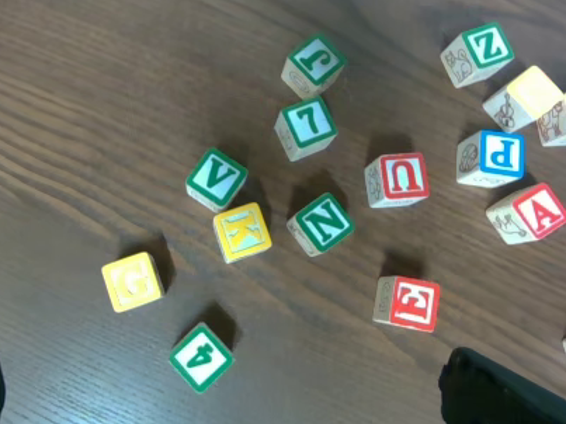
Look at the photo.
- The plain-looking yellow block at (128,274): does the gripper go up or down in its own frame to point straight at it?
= down
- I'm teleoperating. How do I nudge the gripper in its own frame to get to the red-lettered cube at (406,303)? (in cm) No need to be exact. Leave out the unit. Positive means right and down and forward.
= 12, 10, 16
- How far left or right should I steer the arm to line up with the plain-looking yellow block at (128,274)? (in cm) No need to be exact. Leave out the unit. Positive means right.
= -5
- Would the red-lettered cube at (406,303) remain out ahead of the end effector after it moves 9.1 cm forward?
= Yes.
